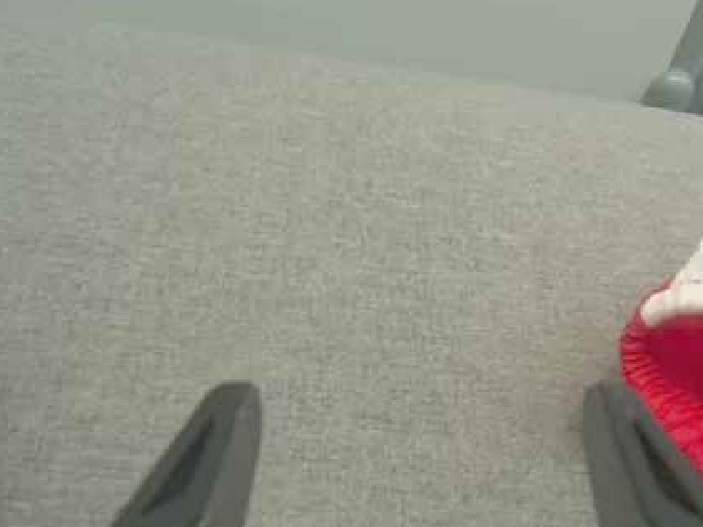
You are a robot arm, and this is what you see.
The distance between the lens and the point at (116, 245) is 21.1 cm.
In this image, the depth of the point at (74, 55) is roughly 27.8 cm.
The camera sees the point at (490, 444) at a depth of 18.0 cm.
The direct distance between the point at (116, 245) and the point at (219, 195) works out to 3.4 cm.
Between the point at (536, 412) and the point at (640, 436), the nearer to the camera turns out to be the point at (640, 436).
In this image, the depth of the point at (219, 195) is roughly 23.2 cm.
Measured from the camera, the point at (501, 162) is 26.7 cm away.
